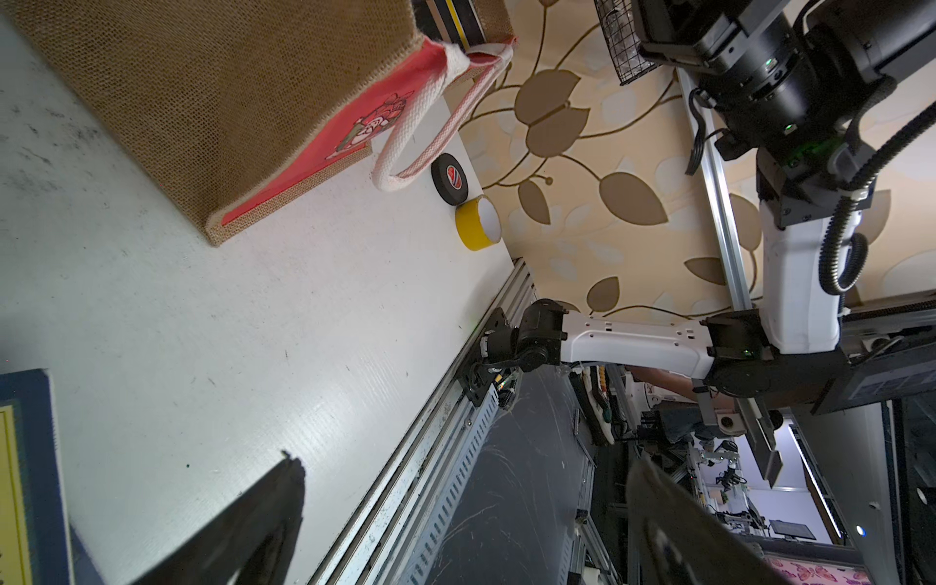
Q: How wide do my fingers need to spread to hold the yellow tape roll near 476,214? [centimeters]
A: 8.4 cm
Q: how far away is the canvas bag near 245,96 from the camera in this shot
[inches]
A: 8.4 in
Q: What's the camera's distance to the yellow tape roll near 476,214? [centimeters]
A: 58.1 cm
